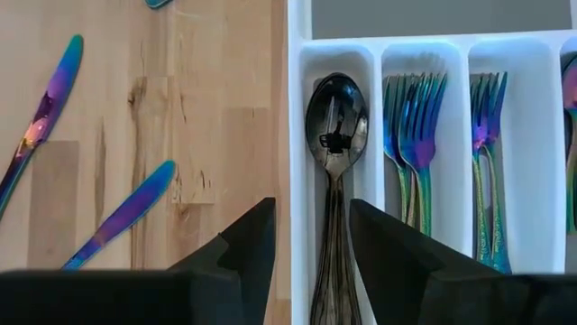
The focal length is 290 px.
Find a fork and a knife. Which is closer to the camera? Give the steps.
Fork: pixel (421, 105), depth ≈ 22.5 cm
Knife: pixel (137, 204), depth ≈ 25.7 cm
Compare the depths: 22.5 < 25.7
Answer: fork
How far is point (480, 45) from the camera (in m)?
0.204
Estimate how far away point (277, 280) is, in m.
0.247
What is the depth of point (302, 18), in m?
0.232
